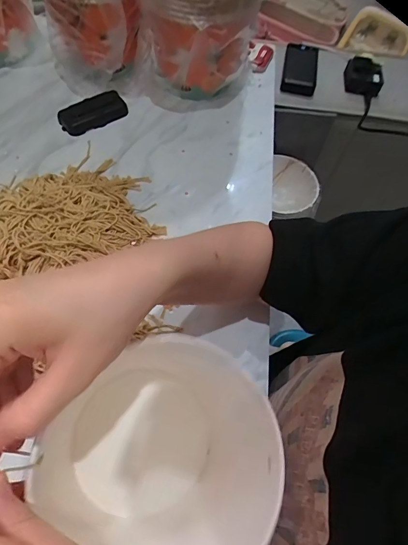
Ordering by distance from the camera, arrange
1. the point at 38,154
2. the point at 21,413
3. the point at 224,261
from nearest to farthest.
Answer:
the point at 21,413 → the point at 224,261 → the point at 38,154

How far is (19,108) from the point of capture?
0.574 meters

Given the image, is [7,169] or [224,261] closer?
[224,261]

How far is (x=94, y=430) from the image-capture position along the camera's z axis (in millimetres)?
346

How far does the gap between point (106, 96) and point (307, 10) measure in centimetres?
86.8

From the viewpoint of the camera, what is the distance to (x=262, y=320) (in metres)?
0.445

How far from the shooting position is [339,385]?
0.290 meters

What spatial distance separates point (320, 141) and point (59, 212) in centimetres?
63.7

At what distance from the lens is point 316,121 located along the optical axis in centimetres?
75.7

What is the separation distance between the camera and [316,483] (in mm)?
272

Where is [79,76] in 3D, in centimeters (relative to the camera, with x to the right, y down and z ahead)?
(-20.5, -32.2, 60.2)

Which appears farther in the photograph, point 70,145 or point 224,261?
point 70,145

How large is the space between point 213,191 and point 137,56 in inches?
11.04

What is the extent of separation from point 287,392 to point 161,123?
1.537ft

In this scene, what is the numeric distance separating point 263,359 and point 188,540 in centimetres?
19.5

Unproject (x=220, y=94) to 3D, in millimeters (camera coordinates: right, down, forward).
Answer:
(29, -304, 625)

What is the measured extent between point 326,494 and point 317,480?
0.033 feet

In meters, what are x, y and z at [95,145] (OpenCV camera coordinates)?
(-0.167, -0.195, 0.561)

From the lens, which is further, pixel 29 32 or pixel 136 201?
pixel 29 32

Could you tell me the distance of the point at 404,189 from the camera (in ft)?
2.978

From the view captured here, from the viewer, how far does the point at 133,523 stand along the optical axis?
1.043 feet

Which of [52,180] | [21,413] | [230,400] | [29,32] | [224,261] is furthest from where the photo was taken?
[29,32]

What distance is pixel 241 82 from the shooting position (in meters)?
0.631
